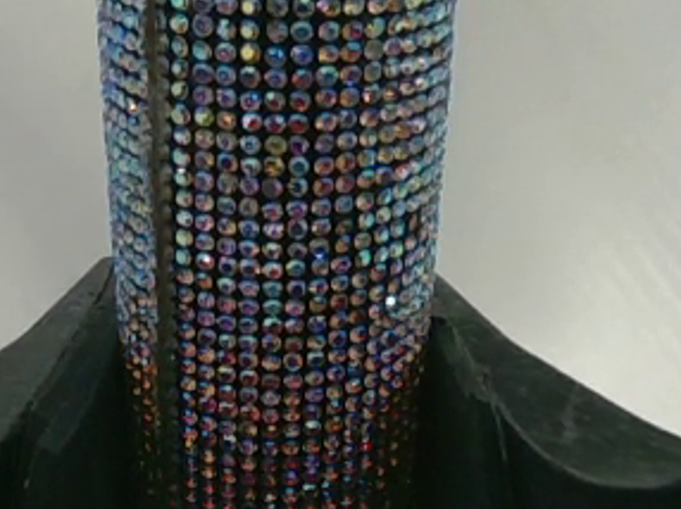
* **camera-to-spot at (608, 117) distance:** 0.240 meters
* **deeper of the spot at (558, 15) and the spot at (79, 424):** the spot at (558, 15)
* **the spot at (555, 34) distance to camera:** 0.240 meters
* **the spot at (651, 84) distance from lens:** 0.235 meters
